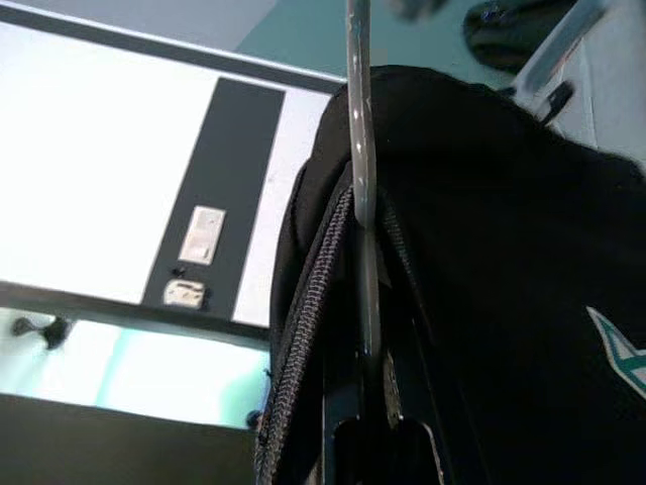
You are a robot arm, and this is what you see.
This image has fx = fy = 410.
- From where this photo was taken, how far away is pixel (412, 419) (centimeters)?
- 6.4 cm
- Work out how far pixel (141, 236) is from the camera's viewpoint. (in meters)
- 1.005 m
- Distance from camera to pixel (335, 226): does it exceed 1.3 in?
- yep
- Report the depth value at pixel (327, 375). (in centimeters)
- 7.0 cm
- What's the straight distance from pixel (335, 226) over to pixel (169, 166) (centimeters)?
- 110.3 cm
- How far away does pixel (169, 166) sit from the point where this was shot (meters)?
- 1.093 m
